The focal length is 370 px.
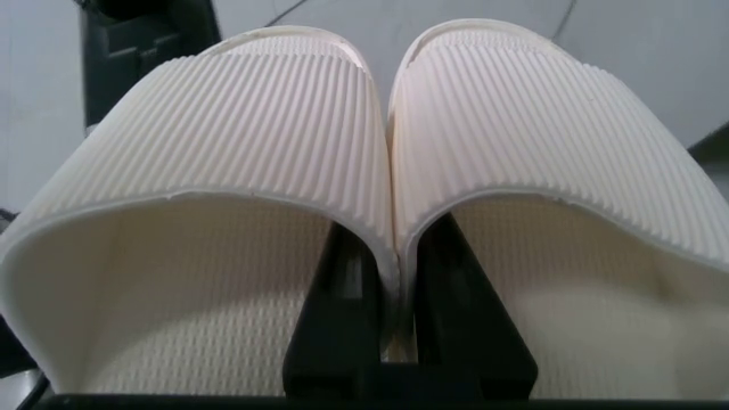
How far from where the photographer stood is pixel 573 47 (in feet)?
1.98

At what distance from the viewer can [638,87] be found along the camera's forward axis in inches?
19.95
